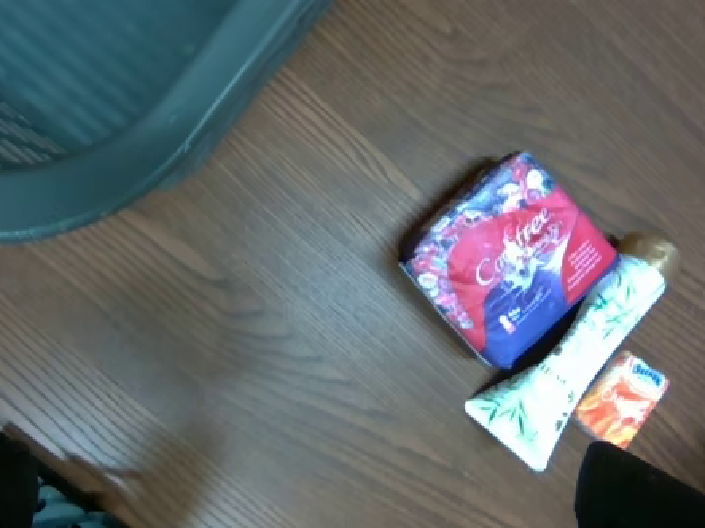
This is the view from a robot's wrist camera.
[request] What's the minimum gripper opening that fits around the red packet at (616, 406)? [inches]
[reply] About 2.1 in, judging by the image.
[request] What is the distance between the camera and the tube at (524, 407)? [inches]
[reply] Maybe 15.9 in.
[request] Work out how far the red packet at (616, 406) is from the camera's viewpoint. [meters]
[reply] Depth: 0.426 m.
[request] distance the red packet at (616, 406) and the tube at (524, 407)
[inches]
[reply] Just about 3.5 in.
